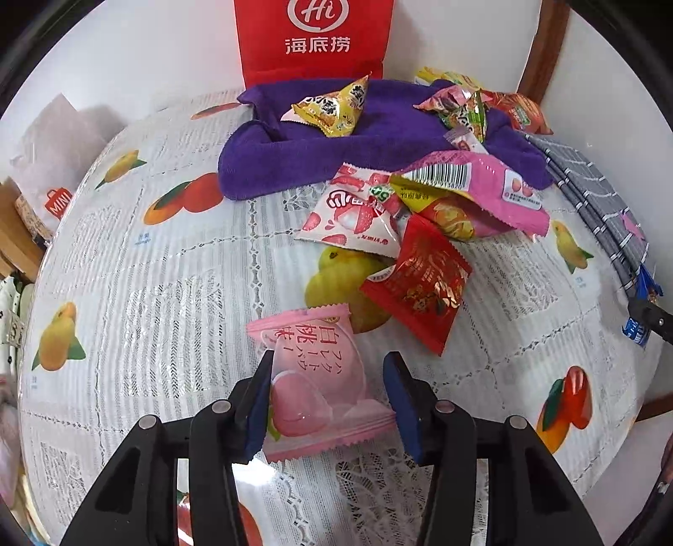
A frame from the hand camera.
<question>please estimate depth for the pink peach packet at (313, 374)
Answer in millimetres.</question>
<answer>102 mm from the camera.</answer>
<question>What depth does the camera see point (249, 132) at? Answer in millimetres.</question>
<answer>It's about 174 mm away.</answer>
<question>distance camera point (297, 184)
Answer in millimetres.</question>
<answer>About 191 mm from the camera.</answer>
